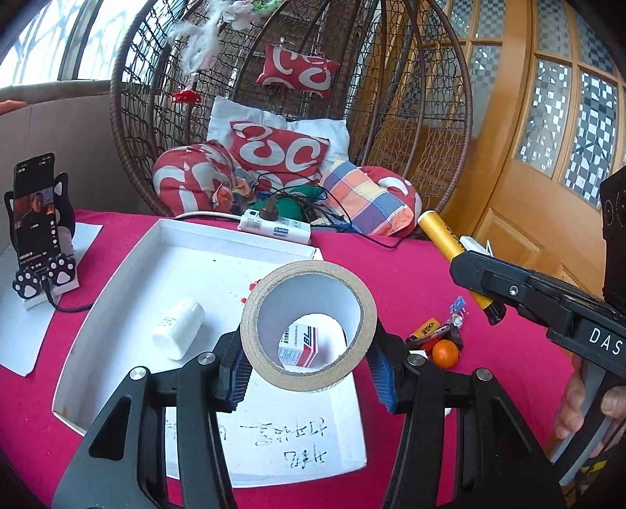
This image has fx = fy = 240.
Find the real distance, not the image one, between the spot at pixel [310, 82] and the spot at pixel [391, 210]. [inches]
23.2 inches

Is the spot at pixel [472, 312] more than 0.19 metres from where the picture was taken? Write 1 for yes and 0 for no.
1

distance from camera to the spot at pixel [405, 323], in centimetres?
34.0 centimetres from the camera.

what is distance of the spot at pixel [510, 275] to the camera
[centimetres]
The camera is 10.4 centimetres from the spot at pixel [510, 275].

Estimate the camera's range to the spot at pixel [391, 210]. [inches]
The depth is 22.1 inches.

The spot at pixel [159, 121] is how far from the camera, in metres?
The depth is 0.445 metres.

